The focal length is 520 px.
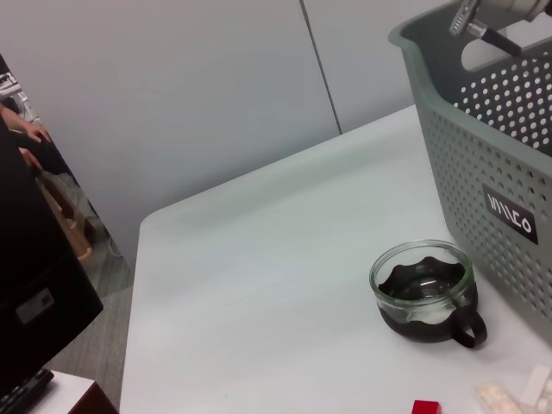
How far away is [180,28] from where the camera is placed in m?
0.714

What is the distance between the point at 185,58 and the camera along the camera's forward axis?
2.406 feet

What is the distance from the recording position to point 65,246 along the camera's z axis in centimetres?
75.5

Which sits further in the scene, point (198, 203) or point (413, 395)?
point (198, 203)

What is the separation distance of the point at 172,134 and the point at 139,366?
0.388m

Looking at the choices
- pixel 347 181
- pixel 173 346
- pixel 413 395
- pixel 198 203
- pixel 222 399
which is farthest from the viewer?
pixel 198 203

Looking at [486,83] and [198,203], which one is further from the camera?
[198,203]

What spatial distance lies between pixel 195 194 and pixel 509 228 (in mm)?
568

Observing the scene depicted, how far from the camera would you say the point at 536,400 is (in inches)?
12.61

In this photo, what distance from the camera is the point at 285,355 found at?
0.433 meters

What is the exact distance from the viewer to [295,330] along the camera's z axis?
0.455 m

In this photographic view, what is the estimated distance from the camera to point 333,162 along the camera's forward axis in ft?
2.318

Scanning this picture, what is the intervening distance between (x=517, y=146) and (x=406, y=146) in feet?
1.302

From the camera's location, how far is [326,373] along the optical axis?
15.86 inches

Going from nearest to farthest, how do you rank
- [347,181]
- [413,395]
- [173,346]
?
[413,395] < [173,346] < [347,181]

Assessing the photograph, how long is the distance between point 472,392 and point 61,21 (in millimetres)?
646

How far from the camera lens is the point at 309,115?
2.629 feet

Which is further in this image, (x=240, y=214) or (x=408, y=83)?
(x=408, y=83)

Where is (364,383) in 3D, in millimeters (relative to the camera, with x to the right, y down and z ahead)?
(60, 126, 382)

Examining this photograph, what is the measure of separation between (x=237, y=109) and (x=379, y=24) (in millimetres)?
237

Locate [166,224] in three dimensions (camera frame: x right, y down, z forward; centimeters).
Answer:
(-16.0, 2.0, 73.2)

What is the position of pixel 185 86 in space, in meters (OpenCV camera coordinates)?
(-0.137, -0.177, 0.751)

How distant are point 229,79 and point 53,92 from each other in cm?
24.3
